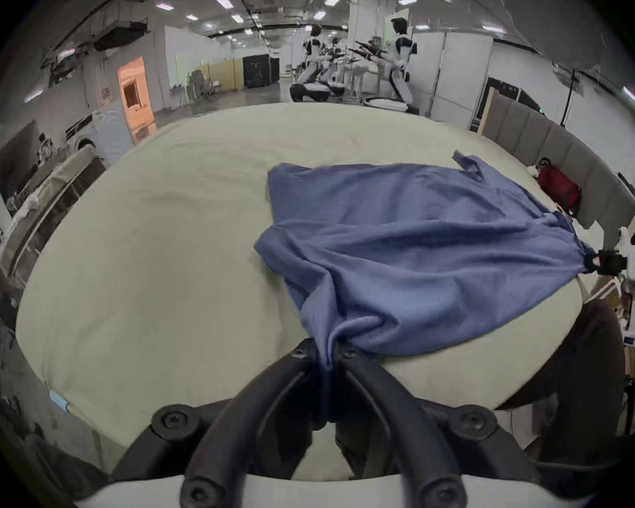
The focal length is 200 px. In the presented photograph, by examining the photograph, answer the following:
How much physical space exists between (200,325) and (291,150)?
35.1 centimetres

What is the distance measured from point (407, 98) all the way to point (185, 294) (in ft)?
9.659

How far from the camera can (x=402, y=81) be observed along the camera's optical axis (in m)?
1.737

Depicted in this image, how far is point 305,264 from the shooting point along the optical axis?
0.159 meters

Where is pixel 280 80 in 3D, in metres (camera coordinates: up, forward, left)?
(7.274, 6.310, 1.630)

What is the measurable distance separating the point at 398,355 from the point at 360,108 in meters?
0.998

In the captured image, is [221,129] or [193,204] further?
[221,129]

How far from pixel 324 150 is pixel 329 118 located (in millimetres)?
321

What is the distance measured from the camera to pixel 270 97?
380.2 cm

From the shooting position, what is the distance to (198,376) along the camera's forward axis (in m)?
0.122

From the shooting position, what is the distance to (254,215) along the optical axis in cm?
23.6

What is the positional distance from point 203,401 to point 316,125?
0.623 meters

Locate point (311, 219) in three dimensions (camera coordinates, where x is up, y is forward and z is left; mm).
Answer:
(37, 213, 6)

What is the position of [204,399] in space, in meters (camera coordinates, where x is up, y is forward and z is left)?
(-0.109, 0.110, 0.086)

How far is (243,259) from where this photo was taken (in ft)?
0.637

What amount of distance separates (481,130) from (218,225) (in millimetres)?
1622

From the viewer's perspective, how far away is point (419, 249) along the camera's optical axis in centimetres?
19.8

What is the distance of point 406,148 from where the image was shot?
1.408 feet

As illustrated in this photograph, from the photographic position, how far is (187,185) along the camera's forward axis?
288 mm

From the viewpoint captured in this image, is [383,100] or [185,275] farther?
[383,100]

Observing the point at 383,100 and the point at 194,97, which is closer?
the point at 383,100

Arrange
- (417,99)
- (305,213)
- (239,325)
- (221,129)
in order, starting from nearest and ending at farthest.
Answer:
(239,325) < (305,213) < (221,129) < (417,99)

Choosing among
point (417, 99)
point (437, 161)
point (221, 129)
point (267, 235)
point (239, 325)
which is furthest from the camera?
point (417, 99)
